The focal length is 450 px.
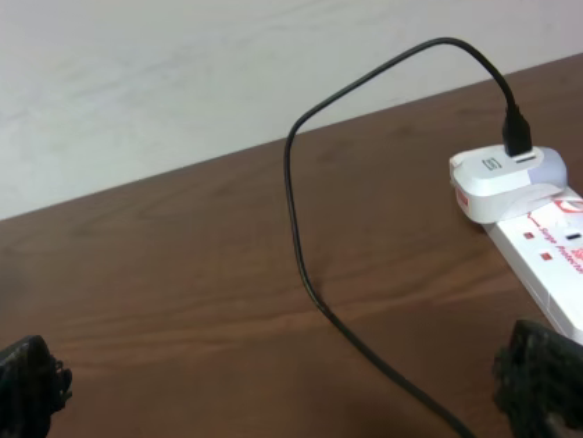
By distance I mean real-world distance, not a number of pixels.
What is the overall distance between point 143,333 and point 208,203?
0.188m

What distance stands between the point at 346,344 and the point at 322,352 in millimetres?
17

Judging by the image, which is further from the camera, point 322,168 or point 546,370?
point 322,168

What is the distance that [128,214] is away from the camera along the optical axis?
55.7 centimetres

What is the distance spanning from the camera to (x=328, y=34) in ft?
1.730

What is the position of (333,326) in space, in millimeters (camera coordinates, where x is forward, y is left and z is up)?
(318, -29, -74)

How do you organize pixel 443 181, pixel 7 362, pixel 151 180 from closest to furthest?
pixel 7 362 → pixel 443 181 → pixel 151 180

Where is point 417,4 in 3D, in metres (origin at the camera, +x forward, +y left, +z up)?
(0.512, -0.143, 0.244)

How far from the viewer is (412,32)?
52.9 cm

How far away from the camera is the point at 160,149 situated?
60.6 cm

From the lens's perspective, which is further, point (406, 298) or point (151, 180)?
point (151, 180)

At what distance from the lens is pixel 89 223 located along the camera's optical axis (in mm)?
571

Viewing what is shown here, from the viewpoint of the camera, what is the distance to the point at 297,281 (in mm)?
367

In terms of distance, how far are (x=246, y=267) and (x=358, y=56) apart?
303 mm

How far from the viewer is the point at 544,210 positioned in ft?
1.040

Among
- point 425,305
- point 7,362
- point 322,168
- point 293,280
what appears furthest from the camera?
point 322,168

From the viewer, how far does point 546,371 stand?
84 mm

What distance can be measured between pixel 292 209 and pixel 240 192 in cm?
10.7

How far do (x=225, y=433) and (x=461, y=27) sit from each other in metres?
0.495

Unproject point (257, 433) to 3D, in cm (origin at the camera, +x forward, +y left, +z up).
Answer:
(26.8, 2.0, -12.6)

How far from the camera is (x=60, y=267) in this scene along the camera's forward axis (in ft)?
1.638

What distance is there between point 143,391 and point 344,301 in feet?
0.519

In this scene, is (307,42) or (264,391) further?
(307,42)
